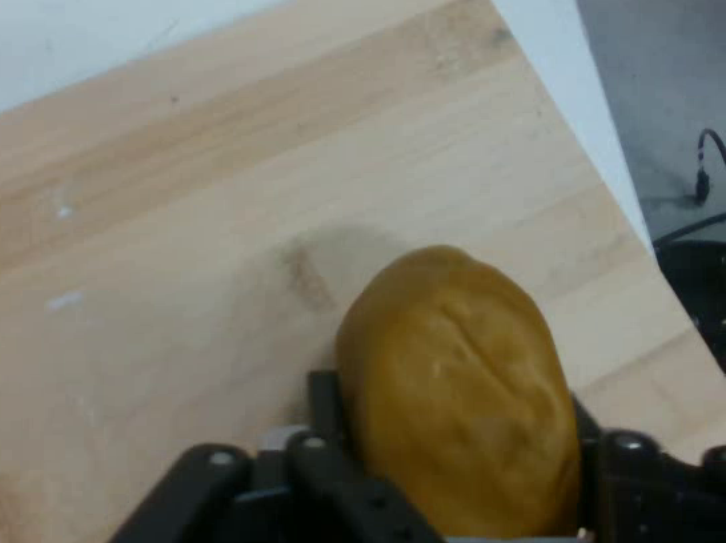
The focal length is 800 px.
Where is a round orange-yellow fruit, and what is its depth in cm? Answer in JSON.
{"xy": [457, 401], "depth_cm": 14.2}
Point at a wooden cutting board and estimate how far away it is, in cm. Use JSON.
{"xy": [120, 265], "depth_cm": 22.1}
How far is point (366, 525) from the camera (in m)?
0.10
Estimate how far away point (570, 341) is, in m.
0.23
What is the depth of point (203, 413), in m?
0.21
